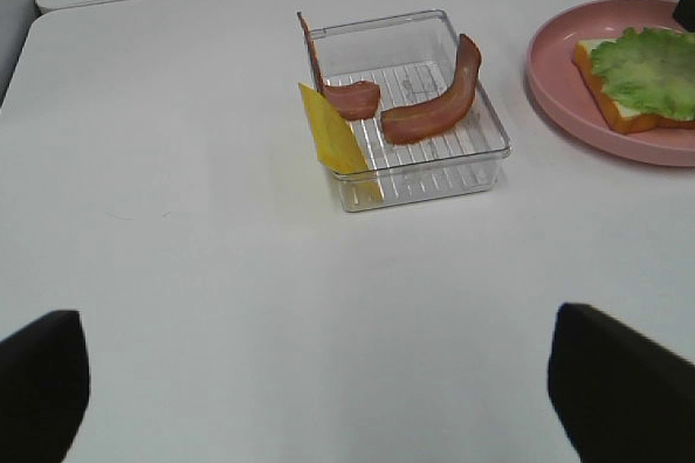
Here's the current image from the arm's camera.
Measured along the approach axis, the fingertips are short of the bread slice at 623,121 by 35cm.
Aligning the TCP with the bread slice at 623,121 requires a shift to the right.
